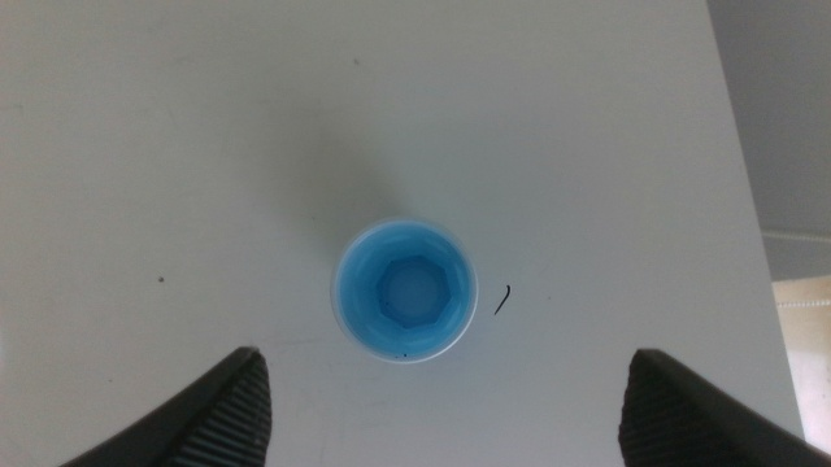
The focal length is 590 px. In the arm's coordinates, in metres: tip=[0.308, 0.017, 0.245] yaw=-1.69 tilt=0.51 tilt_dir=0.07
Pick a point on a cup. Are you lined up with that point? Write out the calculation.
Cup: at (403, 289)
Going straight down, the gripper lands at: (469, 344)
Error right in the picture: about -0.041 m
Error up in the picture: about 0.033 m
Picture right, in the arm's axes = (cos(yaw), sin(yaw)) = (cos(-1.69), sin(-1.69)) = (-0.119, -0.993)
Picture up, in the arm's axes = (-sin(yaw), cos(yaw)) = (0.993, -0.119)
Move = error right * picture right + error up * picture up = -0.041 * (-0.119, -0.993) + 0.033 * (0.993, -0.119) = (0.038, 0.037) m
Goal = tip + move = (0.308, 0.017) + (0.038, 0.037) = (0.346, 0.054) m
Length of the move = sqrt(0.038^2 + 0.037^2) = 0.053 m
Lined up (within 0.02 m)? 0.053 >= 0.02, so no
